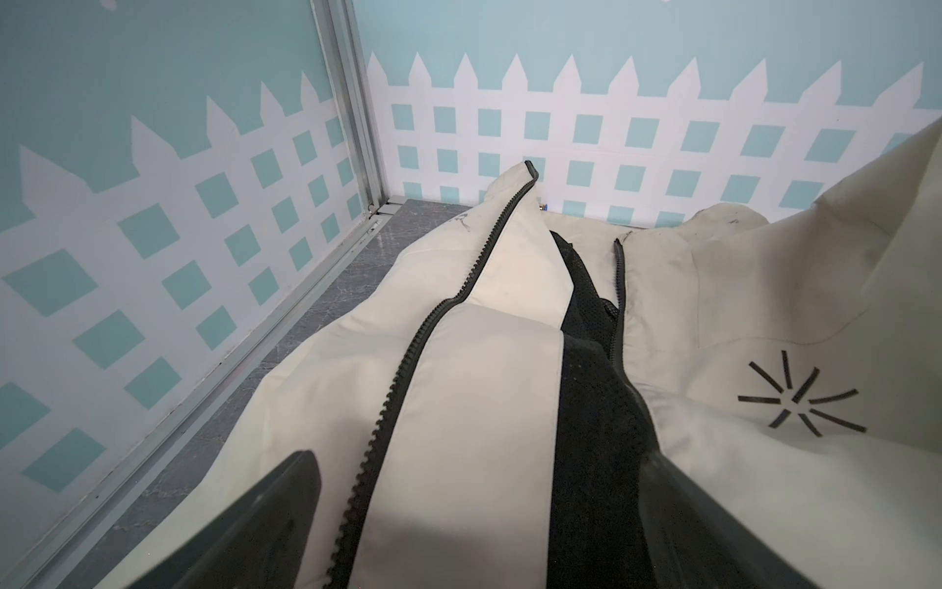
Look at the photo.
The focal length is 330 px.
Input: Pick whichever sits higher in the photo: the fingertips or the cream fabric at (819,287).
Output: the cream fabric at (819,287)
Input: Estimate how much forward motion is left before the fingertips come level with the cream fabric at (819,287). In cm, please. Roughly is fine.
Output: 12 centimeters
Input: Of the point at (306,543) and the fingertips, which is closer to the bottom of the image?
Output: the point at (306,543)
